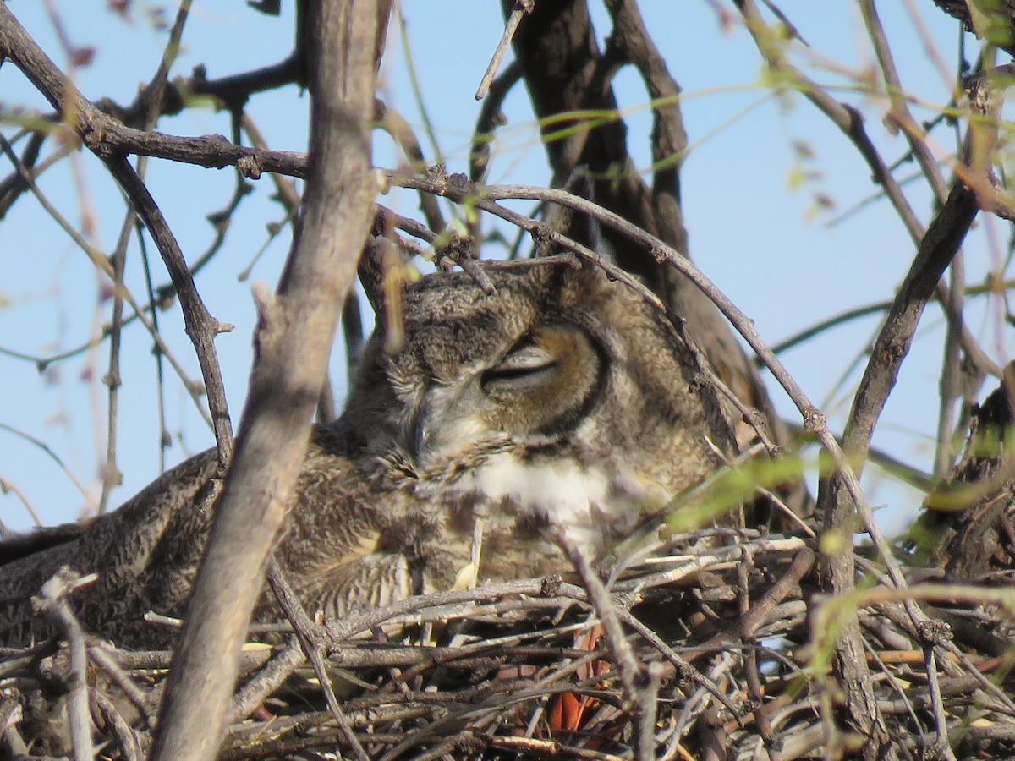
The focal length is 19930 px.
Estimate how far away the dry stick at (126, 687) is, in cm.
690.5
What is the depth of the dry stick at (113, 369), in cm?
714.7
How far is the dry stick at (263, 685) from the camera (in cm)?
692.8
